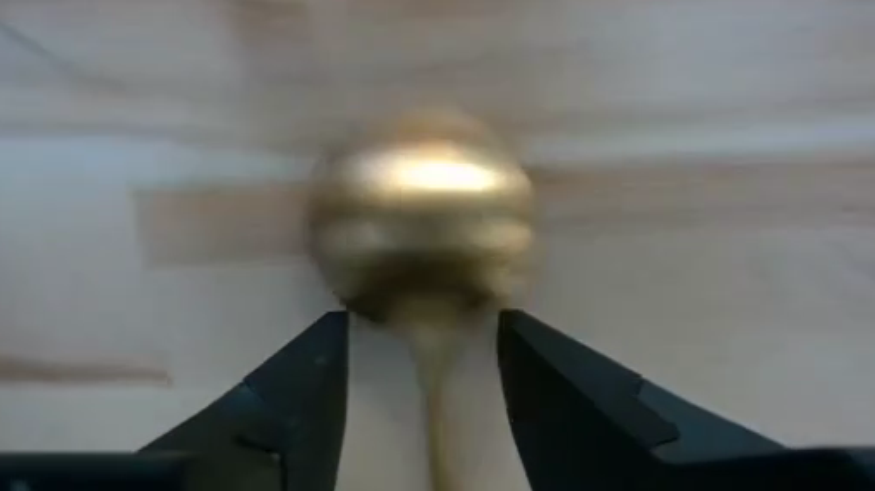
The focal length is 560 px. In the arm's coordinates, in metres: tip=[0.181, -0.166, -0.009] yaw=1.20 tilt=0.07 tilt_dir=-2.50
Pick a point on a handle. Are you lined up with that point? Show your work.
Handle: at (440, 433)
Spot straight below the gripper: (428, 338)
Offset right in the image ≈ 0.003 m
Offset up in the image ≈ -0.025 m
Image right, in the arm's axes = (cos(yaw), sin(yaw)) = (cos(1.20), sin(1.20)) = (0.362, 0.932)
Image up, in the arm's axes = (-sin(yaw), cos(yaw)) = (-0.932, 0.362)
Move = offset right × image right + offset up × image up = 0.003 × (0.362, 0.932) + (-0.025) × (-0.932, 0.362) = (0.024, -0.006) m
New position = tip + move = (0.181, -0.166) + (0.024, -0.006) = (0.205, -0.172) m
Distance to move = √(0.024² + (-0.006)²) = 0.025 m
Lined up (within 0.02 m)? 0.025 ≥ 0.02, so no
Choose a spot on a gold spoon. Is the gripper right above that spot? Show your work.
Gold spoon: at (422, 211)
Spot straight below the gripper: (428, 338)
Offset right in the image ≈ -0.002 m
Offset up in the image ≈ 0.027 m
Image right, in the arm's axes = (cos(yaw), sin(yaw)) = (cos(1.20), sin(1.20)) = (0.362, 0.932)
Image up, in the arm's axes = (-sin(yaw), cos(yaw)) = (-0.932, 0.362)
Move = offset right × image right + offset up × image up = -0.002 × (0.362, 0.932) + 0.027 × (-0.932, 0.362) = (-0.026, 0.008) m
New position = tip + move = (0.181, -0.166) + (-0.026, 0.008) = (0.155, -0.158) m
Distance to move = √((-0.026)² + 0.008²) = 0.027 m
Lined up (within 0.02 m)? 0.027 ≥ 0.02, so no
